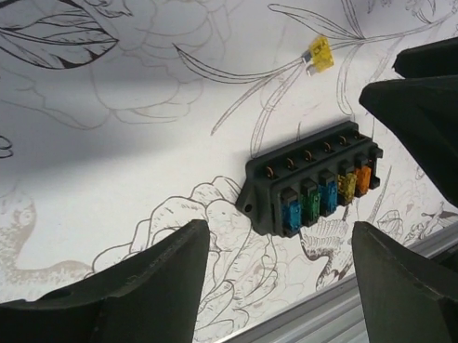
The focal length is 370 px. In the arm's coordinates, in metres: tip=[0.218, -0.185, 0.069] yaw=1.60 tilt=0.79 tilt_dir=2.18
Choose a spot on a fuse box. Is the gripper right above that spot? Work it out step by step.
Fuse box: pixel (296, 184)
Spot straight below the gripper: (192, 173)
Gap right in the image ≈ 0.052 m
Gap up in the image ≈ -0.014 m
Image right, in the arm's axes = (cos(yaw), sin(yaw)) = (cos(1.60), sin(1.60)) = (-0.029, 1.000)
Image up, in the arm's axes = (-sin(yaw), cos(yaw)) = (-1.000, -0.029)
Move = gap right × image right + gap up × image up = 0.052 × (-0.029, 1.000) + (-0.014) × (-1.000, -0.029) = (0.012, 0.052) m
Target = tip + move = (0.218, -0.185) + (0.012, 0.052) = (0.230, -0.133) m
Distance to move = √(0.012² + 0.052²) = 0.053 m
Lined up (within 0.02 m)? 0.053 ≥ 0.02, so no
